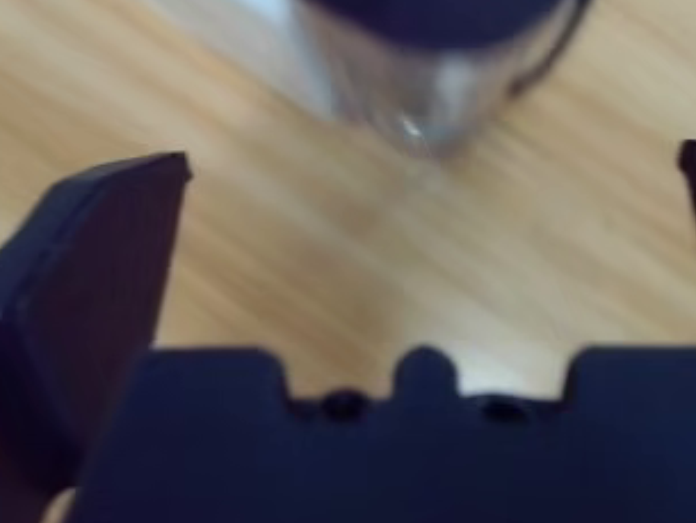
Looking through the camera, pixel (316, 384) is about 34 cm away.
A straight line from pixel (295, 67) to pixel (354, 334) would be 14 cm long.
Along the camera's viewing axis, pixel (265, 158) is 35 cm out.
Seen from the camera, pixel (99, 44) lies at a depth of 36 cm.
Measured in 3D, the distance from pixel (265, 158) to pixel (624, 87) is 19 cm.
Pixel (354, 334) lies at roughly 34 cm from the camera.
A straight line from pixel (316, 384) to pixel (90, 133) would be 17 cm long.
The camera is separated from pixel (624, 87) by 34 cm.
